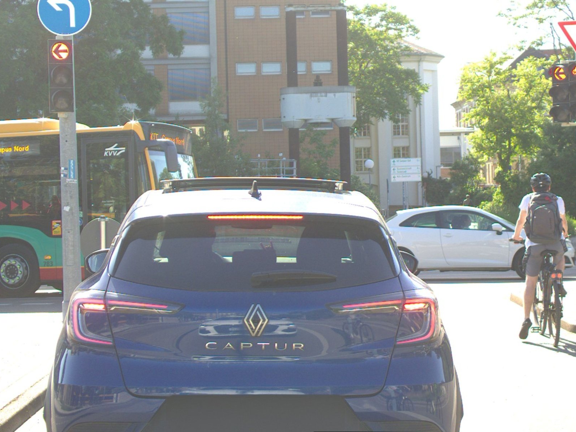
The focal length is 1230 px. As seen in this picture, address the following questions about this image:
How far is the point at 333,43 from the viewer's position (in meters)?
79.5

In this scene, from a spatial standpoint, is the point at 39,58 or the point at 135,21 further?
the point at 135,21

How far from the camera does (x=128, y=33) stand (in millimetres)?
55341

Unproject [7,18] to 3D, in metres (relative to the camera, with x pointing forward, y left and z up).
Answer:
(50.04, 11.39, 7.97)

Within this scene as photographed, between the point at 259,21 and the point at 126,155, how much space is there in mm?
59715

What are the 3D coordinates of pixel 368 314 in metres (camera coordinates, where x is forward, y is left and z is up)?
(4.99, -0.32, -0.40)

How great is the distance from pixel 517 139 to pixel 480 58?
5.65 meters

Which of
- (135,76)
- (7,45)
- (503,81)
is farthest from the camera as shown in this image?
(503,81)

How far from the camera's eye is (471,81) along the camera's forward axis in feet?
260

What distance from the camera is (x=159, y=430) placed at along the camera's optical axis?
16.0 ft

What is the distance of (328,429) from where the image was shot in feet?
15.9

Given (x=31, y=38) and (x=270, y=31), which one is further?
(x=270, y=31)

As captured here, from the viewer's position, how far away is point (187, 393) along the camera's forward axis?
4.85 meters

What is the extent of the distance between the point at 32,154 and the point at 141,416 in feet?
55.2

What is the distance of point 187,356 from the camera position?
4879 mm

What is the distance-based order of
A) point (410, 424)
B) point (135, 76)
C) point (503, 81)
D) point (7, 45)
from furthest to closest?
point (503, 81), point (135, 76), point (7, 45), point (410, 424)

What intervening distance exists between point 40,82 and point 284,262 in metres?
48.3

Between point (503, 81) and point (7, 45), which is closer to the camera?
point (7, 45)

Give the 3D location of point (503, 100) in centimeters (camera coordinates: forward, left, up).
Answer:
(7579, -1326, 705)

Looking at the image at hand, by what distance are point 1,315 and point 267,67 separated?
208ft

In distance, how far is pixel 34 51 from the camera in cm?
5555

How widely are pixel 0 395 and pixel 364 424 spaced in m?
4.62

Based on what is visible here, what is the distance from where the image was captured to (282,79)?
79.5 metres
